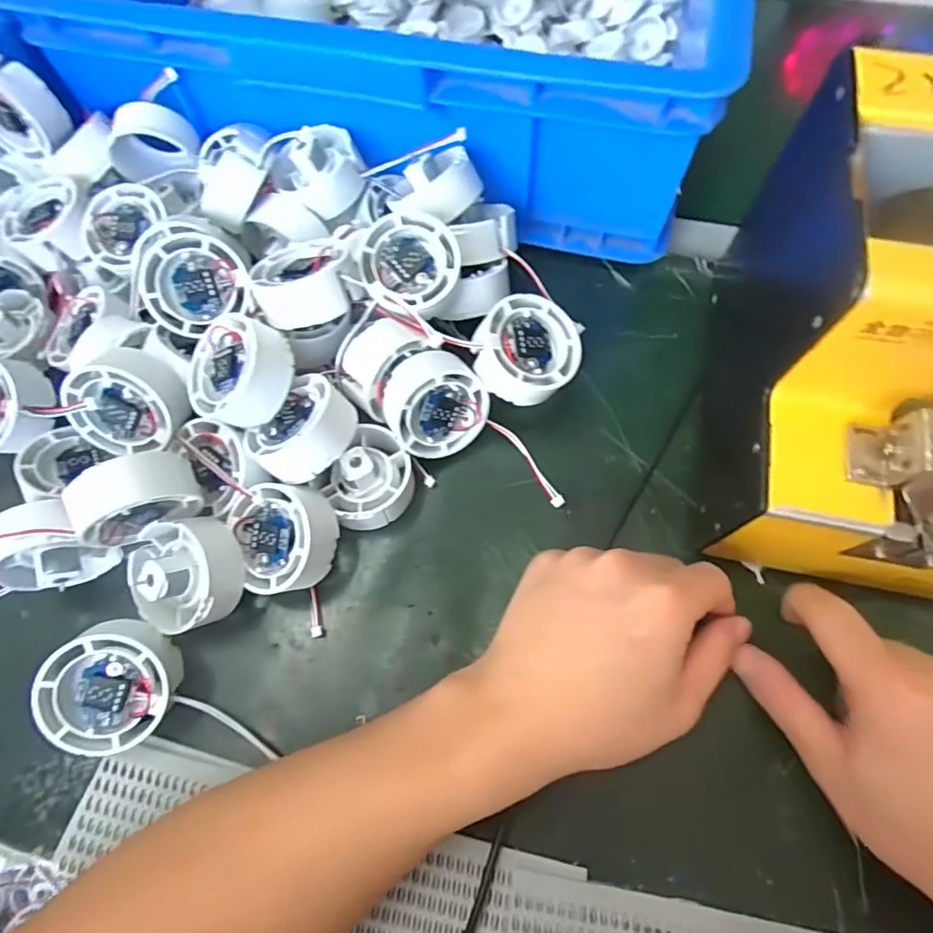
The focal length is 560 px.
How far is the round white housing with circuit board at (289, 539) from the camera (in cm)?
28.0
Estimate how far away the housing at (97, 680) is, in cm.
25.5
